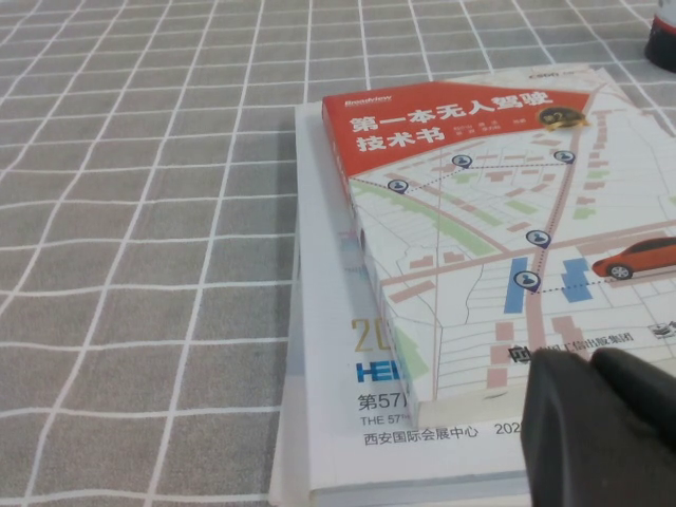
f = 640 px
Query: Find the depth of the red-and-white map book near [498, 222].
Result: The depth is 29.8 cm.
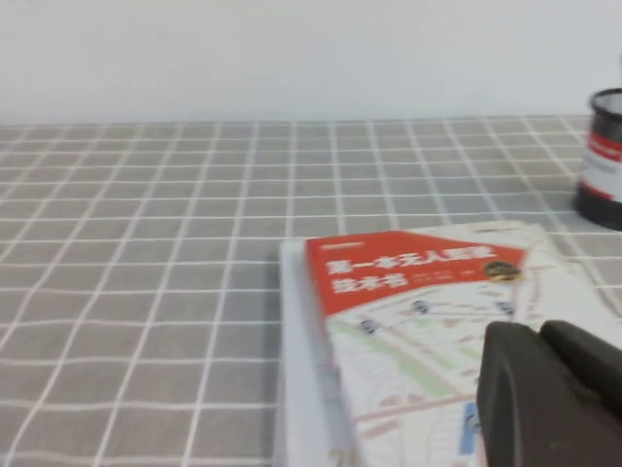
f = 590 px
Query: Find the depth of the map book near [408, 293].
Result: The depth is 38.9 cm.
